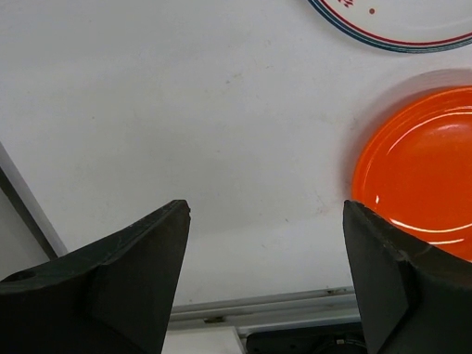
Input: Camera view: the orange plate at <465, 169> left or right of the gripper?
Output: right
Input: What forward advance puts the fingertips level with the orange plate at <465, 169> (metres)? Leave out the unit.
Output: 0.089
